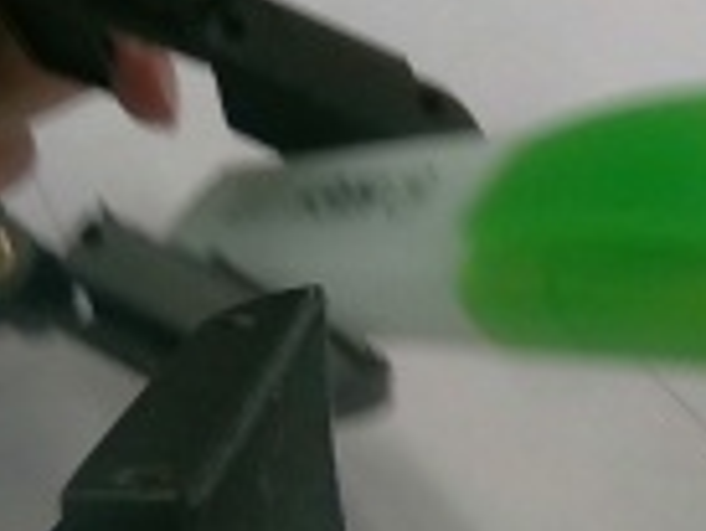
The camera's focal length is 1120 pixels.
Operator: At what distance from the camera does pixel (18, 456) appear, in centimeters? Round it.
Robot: 27cm
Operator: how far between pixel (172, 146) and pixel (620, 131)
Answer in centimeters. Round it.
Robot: 25cm
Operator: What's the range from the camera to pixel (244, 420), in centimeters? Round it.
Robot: 8cm
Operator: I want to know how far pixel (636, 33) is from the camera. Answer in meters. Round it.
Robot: 0.30m
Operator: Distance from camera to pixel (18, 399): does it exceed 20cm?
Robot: Yes
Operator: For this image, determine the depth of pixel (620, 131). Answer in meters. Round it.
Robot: 0.10m
